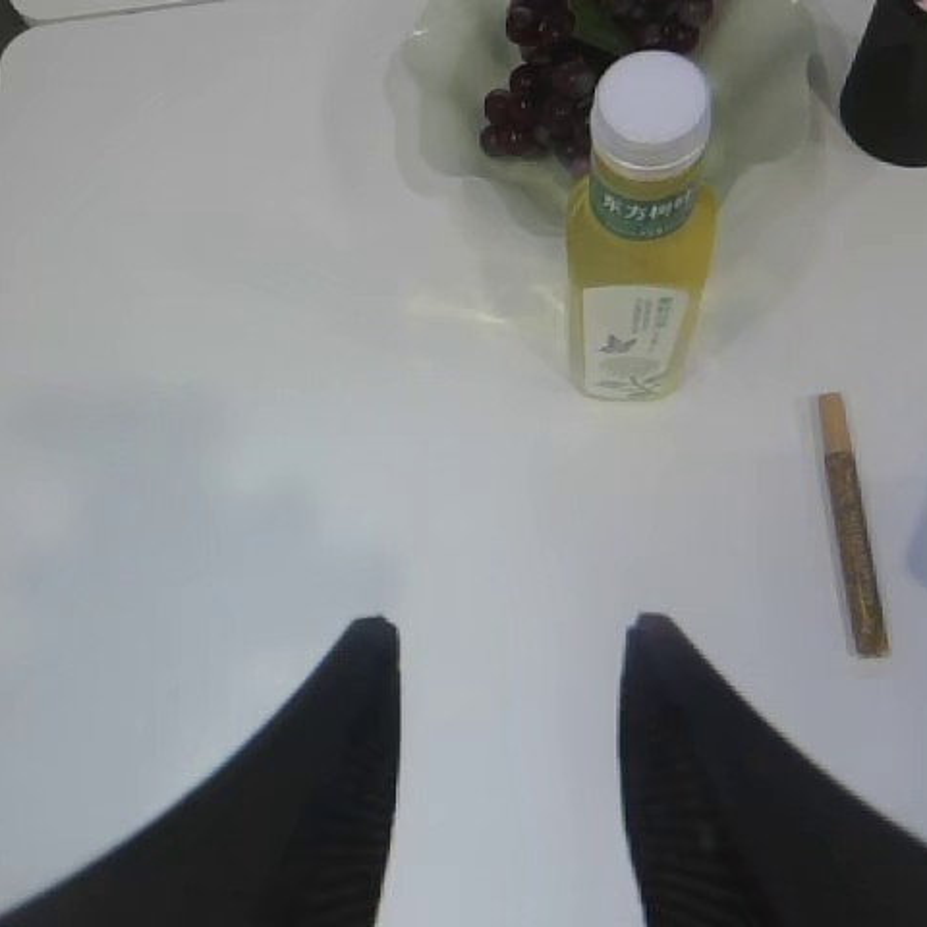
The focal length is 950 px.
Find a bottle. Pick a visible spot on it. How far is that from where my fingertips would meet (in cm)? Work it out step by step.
Where the fingertips would meet: at (509, 681), depth ≈ 12.0 cm
Bottle: at (642, 223), depth ≈ 35.6 cm
Ahead = object depth − fingertip depth = 35.6 − 12.0 = 23.6 cm
Right of the fingertips ≈ 5.4 cm
Down from the fingertips ≈ -11.0 cm
Total distance = √(ahead² + right² + down²) = √(23.6² + 5.4² + (-11.0)²) = 26.6 cm
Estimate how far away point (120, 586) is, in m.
0.49
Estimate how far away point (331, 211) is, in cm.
55.4
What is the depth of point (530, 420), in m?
0.50
